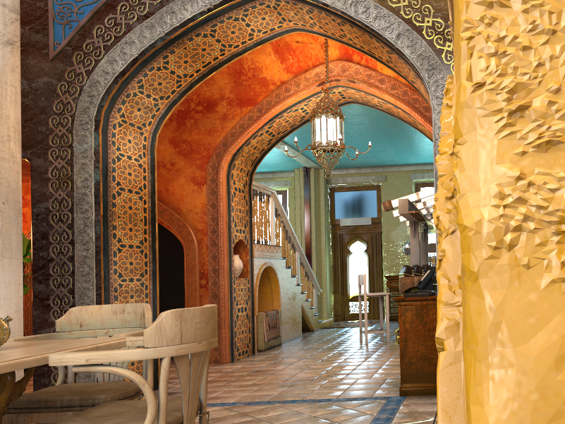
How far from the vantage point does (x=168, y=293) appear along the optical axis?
37.2 ft

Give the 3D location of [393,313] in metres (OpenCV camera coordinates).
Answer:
(3.02, 2.80, 16.40)

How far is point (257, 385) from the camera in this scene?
763 cm

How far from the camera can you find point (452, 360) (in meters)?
0.53

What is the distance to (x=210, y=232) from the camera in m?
10.3

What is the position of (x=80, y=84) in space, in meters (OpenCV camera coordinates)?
(-2.09, -1.34, 7.44)

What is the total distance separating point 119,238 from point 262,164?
32.3ft

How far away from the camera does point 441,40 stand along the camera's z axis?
627 centimetres

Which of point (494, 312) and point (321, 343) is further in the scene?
point (321, 343)

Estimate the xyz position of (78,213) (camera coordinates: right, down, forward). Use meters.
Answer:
(-2.05, 0.04, 7.19)

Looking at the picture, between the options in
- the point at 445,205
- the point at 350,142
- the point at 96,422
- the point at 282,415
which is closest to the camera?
the point at 445,205

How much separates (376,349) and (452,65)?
5659mm

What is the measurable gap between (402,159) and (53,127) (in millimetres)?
10430

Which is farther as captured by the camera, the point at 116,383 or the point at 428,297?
the point at 428,297

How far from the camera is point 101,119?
289 inches

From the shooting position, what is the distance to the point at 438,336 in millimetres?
545

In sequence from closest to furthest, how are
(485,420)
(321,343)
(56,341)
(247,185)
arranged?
(485,420)
(56,341)
(247,185)
(321,343)

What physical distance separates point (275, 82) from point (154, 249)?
11.6 feet

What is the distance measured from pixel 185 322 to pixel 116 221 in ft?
15.4

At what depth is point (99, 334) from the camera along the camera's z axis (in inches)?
178

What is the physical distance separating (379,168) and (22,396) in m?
14.2

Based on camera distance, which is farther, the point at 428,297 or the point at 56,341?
the point at 428,297

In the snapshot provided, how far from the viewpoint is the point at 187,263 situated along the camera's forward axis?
408 inches
